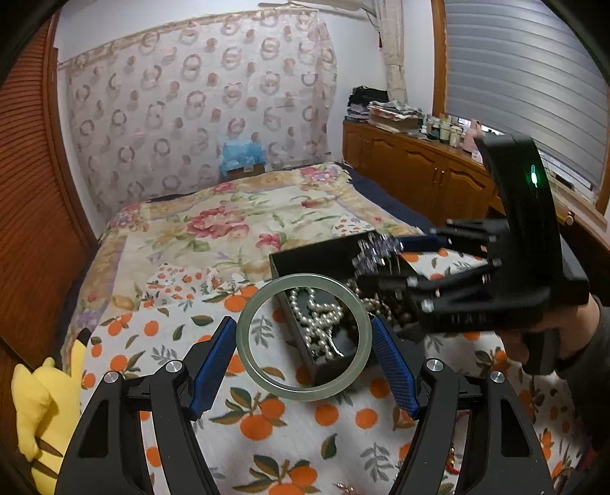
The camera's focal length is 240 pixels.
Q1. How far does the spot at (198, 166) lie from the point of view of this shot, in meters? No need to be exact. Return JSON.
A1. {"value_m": 1.70}

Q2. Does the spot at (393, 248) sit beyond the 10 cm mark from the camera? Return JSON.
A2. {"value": true}

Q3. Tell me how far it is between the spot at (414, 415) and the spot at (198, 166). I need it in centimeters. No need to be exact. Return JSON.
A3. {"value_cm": 205}

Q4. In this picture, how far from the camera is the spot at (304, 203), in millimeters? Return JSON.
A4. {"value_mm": 1052}

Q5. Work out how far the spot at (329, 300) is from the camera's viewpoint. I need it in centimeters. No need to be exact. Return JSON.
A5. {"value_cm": 25}

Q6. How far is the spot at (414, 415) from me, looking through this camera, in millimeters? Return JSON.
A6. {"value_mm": 59}

